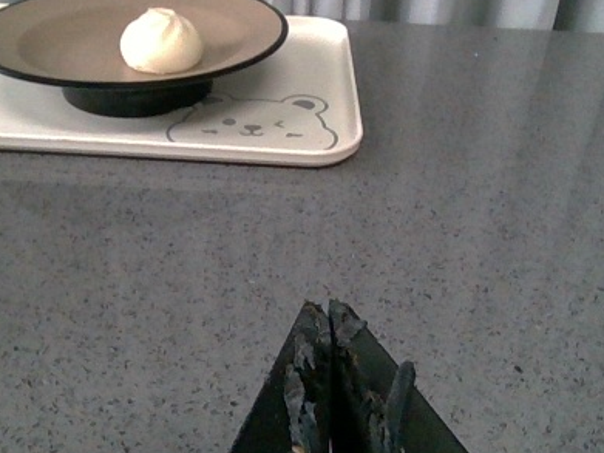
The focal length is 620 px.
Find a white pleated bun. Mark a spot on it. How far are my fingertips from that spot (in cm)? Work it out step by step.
Where the fingertips would meet: pixel (310, 319), depth ≈ 10.0 cm
White pleated bun: pixel (161, 40), depth ≈ 42.6 cm
Forward = object depth - fingertip depth = 42.6 - 10.0 = 32.6 cm
Right of the fingertips ≈ -7.7 cm
Down from the fingertips ≈ -11.9 cm
Distance = √(forward² + right² + down²) = √(32.6² + (-7.7)² + (-11.9)²) = 35.5 cm
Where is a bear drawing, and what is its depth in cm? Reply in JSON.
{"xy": [255, 124], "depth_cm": 42.6}
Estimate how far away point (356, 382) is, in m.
0.078
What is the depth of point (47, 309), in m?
0.271
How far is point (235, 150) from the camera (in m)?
0.373
